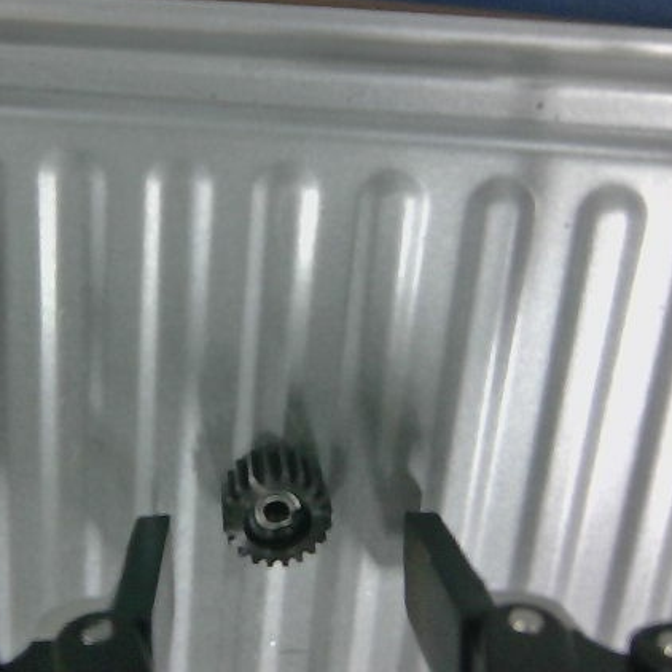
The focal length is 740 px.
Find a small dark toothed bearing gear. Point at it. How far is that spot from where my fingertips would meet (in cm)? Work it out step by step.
Where the fingertips would meet: pixel (287, 556), depth ~ 16.0 cm
Small dark toothed bearing gear: pixel (277, 505), depth ~ 14.8 cm
Ahead = object depth - fingertip depth = 14.8 - 16.0 = -1.2 cm
Right of the fingertips ~ -0.3 cm
Down from the fingertips ~ -1.5 cm
Total distance = sqrt(ahead**2 + right**2 + down**2) = sqrt((-1.2)**2 + (-0.3)**2 + (-1.5)**2) = 1.9 cm
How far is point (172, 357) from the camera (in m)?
0.15
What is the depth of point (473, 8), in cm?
13.2
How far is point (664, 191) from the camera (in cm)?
13.6
